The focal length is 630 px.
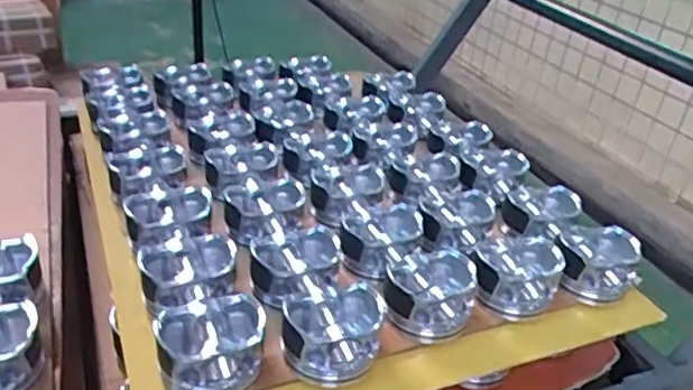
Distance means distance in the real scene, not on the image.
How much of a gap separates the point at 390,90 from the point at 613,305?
447 millimetres

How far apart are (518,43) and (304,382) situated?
2.43m

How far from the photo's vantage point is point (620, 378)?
0.62 metres

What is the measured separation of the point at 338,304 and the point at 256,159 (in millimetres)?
246

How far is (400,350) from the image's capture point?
54.6 centimetres

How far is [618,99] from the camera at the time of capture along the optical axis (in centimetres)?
227.2

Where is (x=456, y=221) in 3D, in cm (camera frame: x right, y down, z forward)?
(11.3, 2.7, 64.0)

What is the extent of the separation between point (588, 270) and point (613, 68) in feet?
6.17

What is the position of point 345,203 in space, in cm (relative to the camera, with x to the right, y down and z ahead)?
(-0.1, 0.9, 67.5)

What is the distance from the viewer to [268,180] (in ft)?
2.24

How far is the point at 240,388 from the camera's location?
1.560ft

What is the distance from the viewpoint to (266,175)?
689mm

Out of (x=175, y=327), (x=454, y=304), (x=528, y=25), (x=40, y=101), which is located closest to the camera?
(x=175, y=327)

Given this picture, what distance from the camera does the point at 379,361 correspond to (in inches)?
20.70

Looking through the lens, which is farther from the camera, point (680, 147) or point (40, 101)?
point (680, 147)

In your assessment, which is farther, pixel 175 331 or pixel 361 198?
pixel 361 198

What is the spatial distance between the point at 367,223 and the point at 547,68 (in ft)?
6.94

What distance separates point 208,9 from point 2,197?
5.598ft

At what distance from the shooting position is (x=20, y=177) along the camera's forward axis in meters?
0.63

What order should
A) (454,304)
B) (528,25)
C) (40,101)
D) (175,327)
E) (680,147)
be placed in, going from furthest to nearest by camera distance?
(528,25)
(680,147)
(40,101)
(454,304)
(175,327)

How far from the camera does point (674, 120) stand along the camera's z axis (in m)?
2.08

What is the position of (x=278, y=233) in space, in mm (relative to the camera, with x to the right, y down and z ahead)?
(-64, 37, 596)

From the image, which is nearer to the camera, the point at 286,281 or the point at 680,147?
the point at 286,281
